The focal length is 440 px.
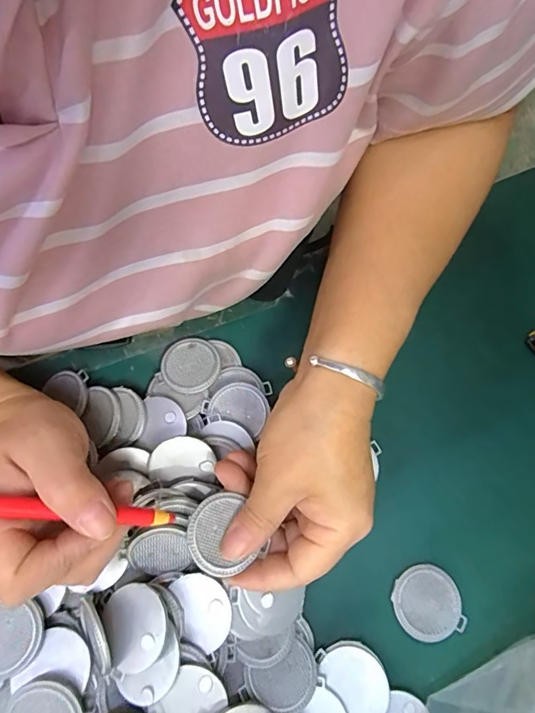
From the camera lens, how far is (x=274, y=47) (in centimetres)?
15.2

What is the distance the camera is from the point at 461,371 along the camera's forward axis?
1.016 feet

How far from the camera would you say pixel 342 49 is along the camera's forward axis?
6.28 inches

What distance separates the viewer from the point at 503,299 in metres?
0.335

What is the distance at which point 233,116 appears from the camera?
17.0cm

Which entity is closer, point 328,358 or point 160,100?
point 160,100

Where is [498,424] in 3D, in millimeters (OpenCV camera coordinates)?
(155, 46, 297)

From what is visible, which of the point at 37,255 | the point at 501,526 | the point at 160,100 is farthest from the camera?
the point at 501,526

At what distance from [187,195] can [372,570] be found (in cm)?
24.5

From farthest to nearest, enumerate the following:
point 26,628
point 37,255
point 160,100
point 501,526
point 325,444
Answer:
1. point 501,526
2. point 26,628
3. point 325,444
4. point 37,255
5. point 160,100

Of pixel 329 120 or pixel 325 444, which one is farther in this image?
pixel 325 444

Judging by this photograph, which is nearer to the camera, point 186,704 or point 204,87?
point 204,87

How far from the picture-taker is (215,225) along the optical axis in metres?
0.210

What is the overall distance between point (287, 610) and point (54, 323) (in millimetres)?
203

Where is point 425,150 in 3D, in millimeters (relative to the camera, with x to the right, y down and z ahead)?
(85, -112, 240)

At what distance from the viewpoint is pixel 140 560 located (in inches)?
9.99

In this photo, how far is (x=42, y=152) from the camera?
6.27 inches

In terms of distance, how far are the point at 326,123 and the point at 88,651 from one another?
0.950 ft

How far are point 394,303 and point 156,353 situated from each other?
0.556 ft

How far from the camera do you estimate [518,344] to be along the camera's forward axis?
31.6 centimetres

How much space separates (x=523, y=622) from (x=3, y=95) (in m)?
0.371

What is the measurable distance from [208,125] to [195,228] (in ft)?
0.158

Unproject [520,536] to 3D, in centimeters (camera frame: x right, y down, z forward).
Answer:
(16.2, 11.5, 28.4)
